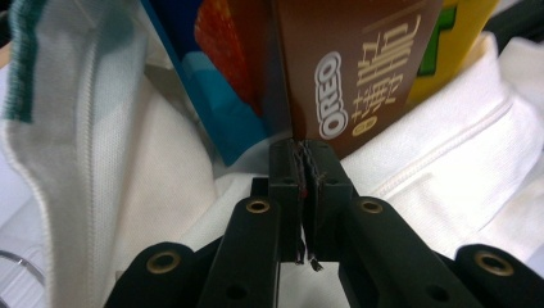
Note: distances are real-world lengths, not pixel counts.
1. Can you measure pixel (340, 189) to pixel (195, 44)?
It's about 0.080 m.
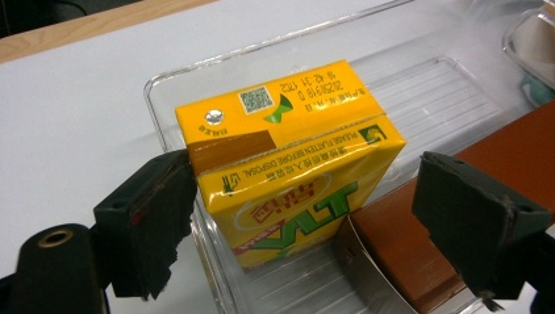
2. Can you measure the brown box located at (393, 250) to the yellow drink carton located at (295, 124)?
It's about 0.074 m.
